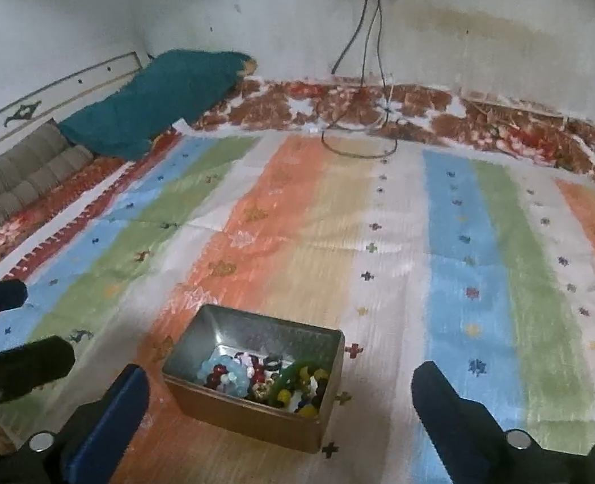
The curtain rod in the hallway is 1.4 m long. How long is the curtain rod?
1.4 m
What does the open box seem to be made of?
It seems to be made of metal.
How far does the camera sit from the tin seen at (242, 419)? Answer in metres. Format: JSON
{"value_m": 0.257}
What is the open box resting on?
A striped cloth
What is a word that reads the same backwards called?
It is called a palindrome.
I want to know how far point (462, 40) is from the tin seen at (242, 419). Answer in metres. Format: JSON
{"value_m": 1.128}
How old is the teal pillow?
Can't tell from the photo
